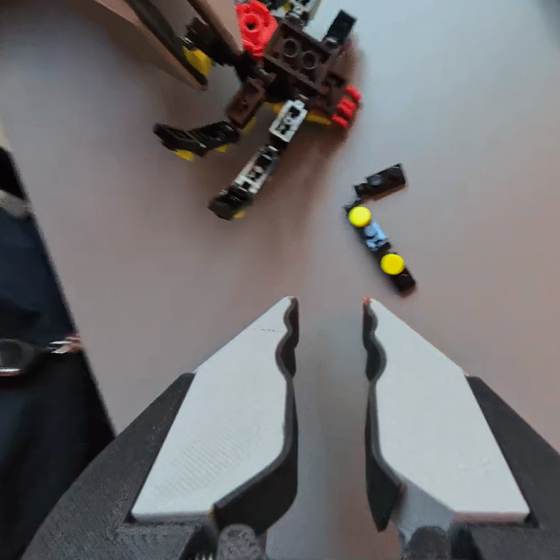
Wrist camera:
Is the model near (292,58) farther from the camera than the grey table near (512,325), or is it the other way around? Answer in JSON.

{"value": "model"}

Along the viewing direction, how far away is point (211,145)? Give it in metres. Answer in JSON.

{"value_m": 0.154}

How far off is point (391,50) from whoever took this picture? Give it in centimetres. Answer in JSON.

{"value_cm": 17.0}

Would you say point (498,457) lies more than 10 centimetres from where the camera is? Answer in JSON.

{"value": false}

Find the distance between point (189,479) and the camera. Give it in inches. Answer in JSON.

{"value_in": 2.6}

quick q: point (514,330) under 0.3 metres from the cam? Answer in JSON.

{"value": true}

